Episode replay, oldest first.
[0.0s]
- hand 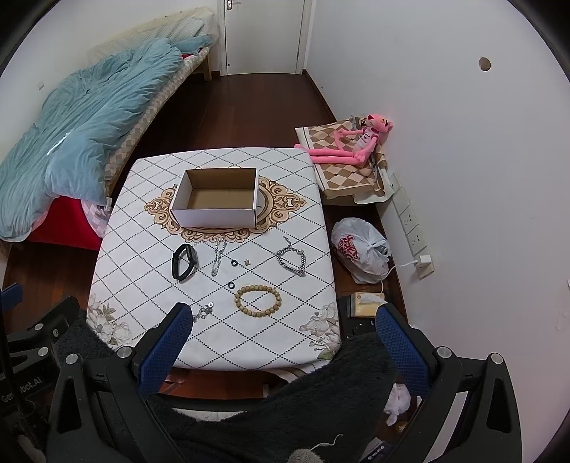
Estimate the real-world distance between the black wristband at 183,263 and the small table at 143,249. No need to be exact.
approx. 12 cm
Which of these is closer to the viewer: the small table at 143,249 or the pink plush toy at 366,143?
the small table
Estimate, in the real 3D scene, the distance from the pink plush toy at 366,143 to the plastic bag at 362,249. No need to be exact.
approx. 47 cm
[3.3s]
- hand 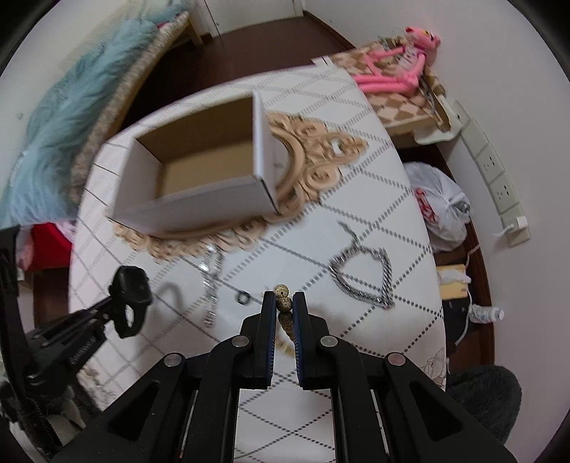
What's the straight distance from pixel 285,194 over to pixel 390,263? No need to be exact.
approx. 13 cm
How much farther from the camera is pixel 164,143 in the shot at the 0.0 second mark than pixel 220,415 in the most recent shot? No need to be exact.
124 cm
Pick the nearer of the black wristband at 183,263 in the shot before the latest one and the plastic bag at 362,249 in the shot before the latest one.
the black wristband
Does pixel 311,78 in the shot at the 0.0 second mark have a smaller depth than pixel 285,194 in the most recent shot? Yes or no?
no
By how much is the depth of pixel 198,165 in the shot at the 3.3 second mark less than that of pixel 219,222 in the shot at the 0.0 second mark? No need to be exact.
19 cm
